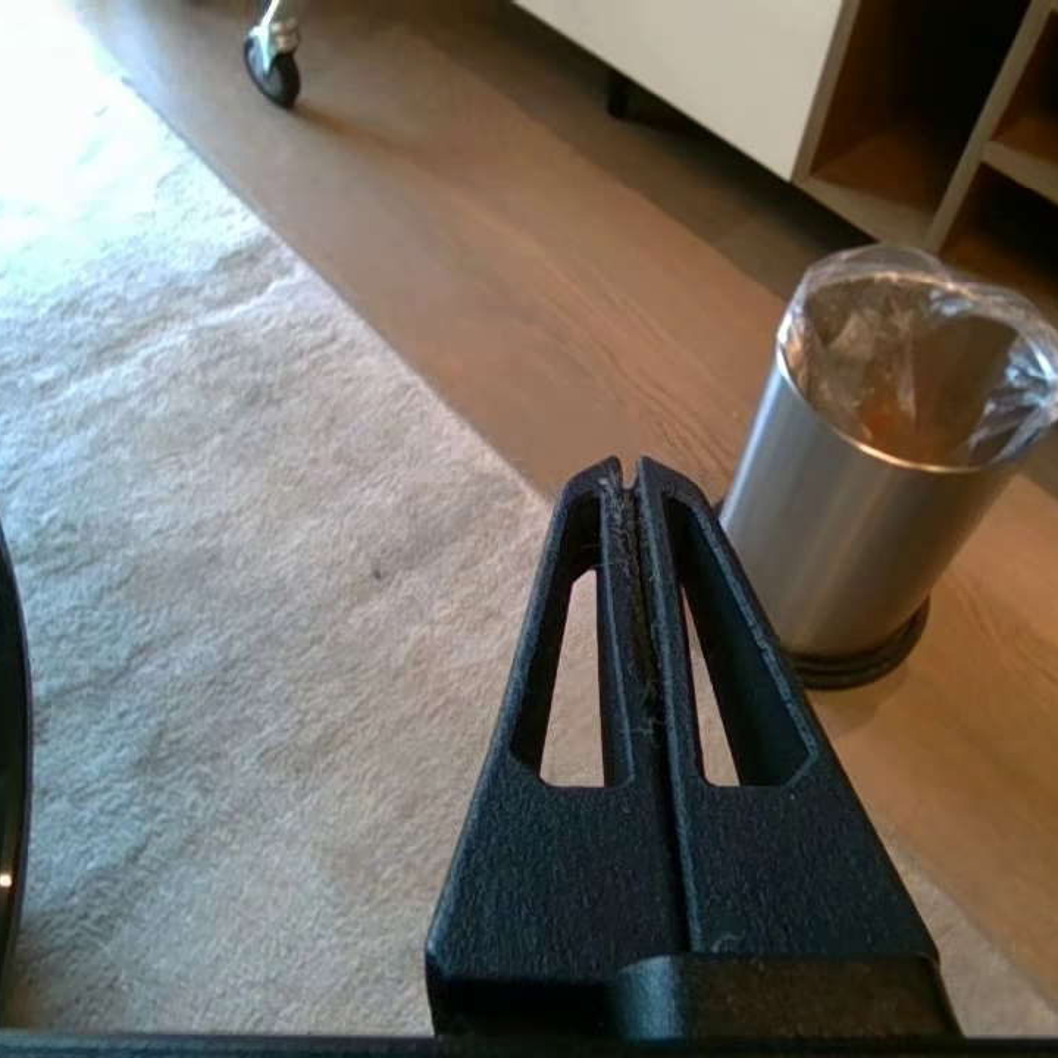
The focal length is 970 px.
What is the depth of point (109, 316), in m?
1.093
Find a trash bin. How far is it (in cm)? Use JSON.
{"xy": [927, 372], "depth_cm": 75.0}
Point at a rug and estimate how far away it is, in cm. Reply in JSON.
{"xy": [274, 526], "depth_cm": 94.1}
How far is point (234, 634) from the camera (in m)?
0.875
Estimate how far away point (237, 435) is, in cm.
100.4
